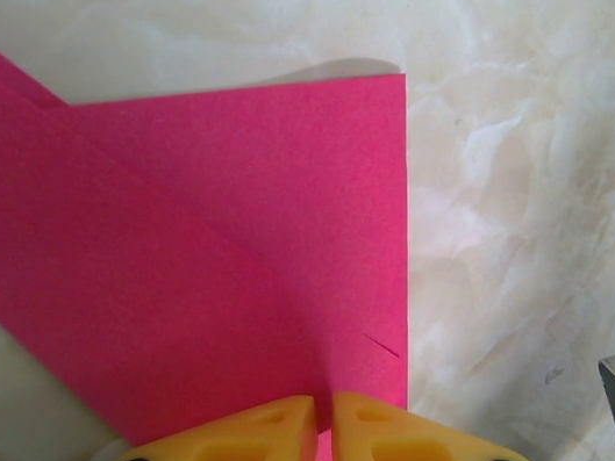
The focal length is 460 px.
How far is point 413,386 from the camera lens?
112mm

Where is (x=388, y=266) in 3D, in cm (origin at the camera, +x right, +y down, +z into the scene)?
(1.7, 0.7, 9.3)

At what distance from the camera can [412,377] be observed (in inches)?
4.35

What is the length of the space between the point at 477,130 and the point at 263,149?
2.18 inches

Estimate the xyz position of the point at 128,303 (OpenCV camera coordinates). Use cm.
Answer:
(-2.5, 1.0, 6.3)

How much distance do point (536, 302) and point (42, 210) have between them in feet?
0.448

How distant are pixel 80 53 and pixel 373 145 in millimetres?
48

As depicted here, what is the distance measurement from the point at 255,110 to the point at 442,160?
0.047 m

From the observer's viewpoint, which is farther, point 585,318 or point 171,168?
point 585,318

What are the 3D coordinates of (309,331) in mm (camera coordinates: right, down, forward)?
(0, 19, 84)

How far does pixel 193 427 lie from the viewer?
0.244 feet

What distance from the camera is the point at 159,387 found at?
0.227 ft

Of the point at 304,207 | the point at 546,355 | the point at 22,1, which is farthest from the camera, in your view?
the point at 546,355

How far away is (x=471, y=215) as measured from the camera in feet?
0.355

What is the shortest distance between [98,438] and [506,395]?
125 mm

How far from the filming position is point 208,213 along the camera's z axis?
6.8 centimetres

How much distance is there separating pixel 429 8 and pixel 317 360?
2.72 inches

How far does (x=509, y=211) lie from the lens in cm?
11.8

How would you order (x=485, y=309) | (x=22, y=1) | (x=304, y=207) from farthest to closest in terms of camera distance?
1. (x=485, y=309)
2. (x=304, y=207)
3. (x=22, y=1)

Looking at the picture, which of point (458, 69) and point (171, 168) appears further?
point (458, 69)

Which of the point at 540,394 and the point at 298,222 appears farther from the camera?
the point at 540,394

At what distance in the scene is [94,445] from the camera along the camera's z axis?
0.219 feet

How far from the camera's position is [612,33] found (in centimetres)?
12.6
